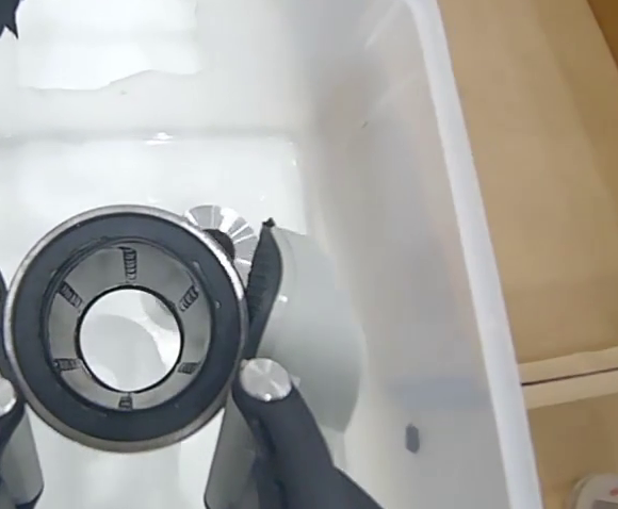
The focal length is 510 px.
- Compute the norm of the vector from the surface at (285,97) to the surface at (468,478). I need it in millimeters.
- That's roughly 173 millimeters.
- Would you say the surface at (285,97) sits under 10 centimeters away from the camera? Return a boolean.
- false
